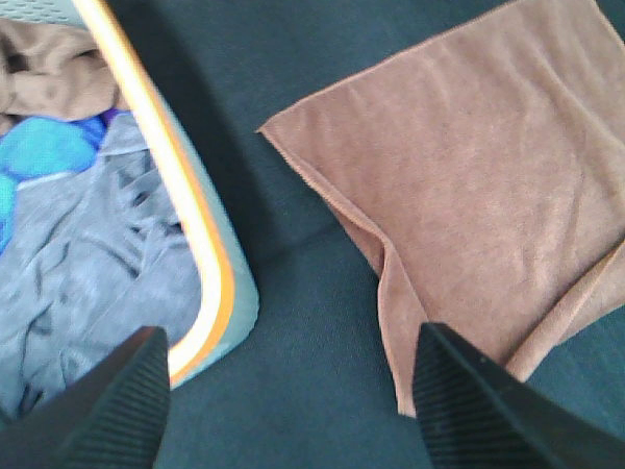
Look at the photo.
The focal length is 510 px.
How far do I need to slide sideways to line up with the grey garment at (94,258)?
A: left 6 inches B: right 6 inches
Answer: A
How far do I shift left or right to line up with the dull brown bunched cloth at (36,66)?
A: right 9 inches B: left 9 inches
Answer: B
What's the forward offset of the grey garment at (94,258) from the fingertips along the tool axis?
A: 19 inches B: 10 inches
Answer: B
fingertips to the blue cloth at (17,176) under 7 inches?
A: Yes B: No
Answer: B
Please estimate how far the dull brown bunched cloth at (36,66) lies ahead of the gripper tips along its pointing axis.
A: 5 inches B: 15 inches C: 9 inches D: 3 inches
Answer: B
